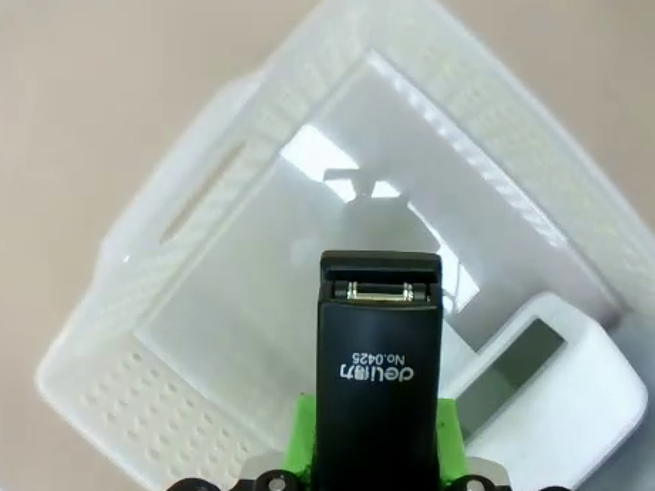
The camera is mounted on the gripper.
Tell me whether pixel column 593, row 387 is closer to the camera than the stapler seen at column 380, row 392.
no

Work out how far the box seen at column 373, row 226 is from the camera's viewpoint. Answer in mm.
Its depth is about 245 mm.

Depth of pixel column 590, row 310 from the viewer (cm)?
I'd say 24.3 cm.

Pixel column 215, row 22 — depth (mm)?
I'd estimate 238 mm.

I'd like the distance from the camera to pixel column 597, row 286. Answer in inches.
That's 9.5 in.

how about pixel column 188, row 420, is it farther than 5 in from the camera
yes

